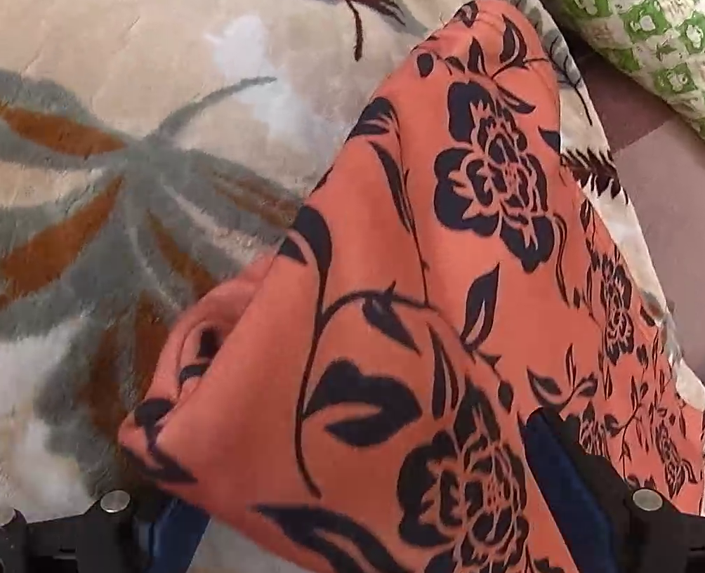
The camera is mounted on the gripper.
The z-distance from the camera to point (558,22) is 32.0 cm.
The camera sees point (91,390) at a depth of 9.1 cm.
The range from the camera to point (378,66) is 18.7 cm.
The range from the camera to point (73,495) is 7.8 cm.
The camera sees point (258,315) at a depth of 8.2 cm.
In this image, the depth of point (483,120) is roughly 15.4 cm.
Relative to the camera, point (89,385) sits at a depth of 9.1 cm.
